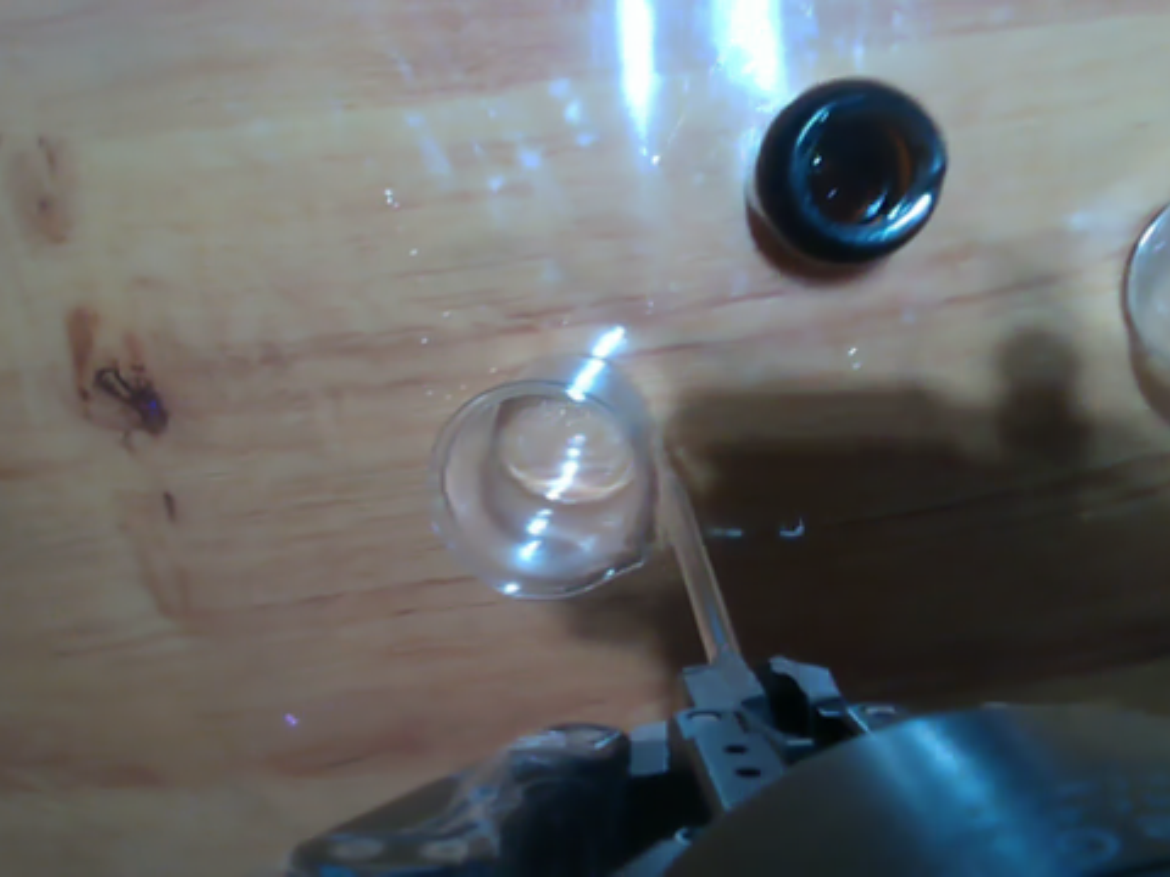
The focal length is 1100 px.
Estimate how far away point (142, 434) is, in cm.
45.2
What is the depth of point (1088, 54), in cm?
38.3
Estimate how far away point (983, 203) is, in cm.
39.7
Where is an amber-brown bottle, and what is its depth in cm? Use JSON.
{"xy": [851, 154], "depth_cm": 30.6}
